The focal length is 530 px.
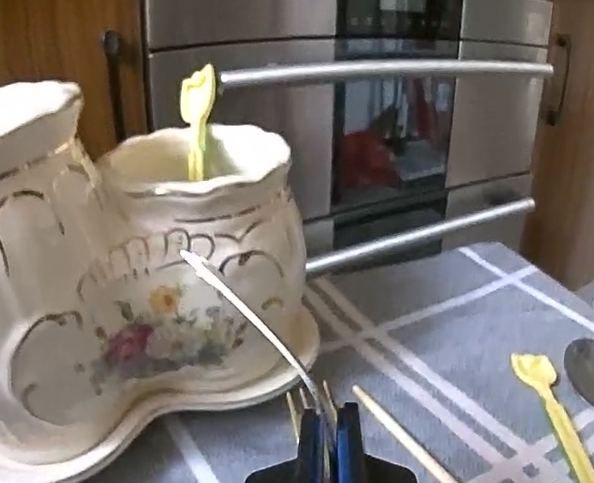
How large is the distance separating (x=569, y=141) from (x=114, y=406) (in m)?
0.890

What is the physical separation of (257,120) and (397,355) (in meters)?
0.329

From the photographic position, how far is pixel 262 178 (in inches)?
7.59

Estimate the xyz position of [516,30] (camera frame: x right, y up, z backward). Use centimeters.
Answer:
(30.7, 31.0, -67.0)

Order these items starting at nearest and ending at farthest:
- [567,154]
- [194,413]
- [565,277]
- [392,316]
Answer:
[194,413]
[392,316]
[567,154]
[565,277]

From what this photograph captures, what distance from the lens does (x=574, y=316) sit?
1.014 feet

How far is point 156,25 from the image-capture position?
0.441m

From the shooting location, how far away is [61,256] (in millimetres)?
157

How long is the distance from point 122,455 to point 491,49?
26.35 inches

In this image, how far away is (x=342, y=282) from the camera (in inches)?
13.61

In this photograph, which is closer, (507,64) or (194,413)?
(194,413)

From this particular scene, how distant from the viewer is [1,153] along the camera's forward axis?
13.6 centimetres

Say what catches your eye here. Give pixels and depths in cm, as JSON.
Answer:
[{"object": "flowered holder", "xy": [75, 278], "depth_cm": 16.2}, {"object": "grey checked cloth", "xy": [444, 321], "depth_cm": 30.8}]

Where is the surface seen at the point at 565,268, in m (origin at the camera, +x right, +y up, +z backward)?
(0.571, -0.047, -1.024)

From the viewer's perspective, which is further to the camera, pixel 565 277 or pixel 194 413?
pixel 565 277

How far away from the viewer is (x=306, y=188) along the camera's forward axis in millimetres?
602

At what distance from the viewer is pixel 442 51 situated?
2.038 feet

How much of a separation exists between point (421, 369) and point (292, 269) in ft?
0.341
